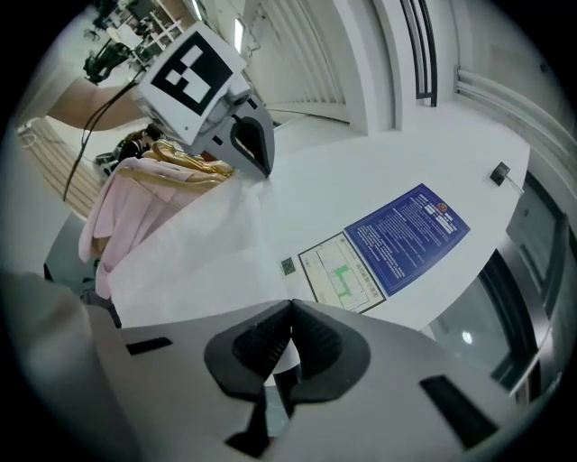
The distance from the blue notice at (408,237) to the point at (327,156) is 28.7 inches.
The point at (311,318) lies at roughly 3.2 inches from the camera.
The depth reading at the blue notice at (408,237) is 15.9 inches.
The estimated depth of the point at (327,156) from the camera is 33.6 inches.
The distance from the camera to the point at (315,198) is 27.1 inches.
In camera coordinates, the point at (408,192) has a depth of 19.0 inches.
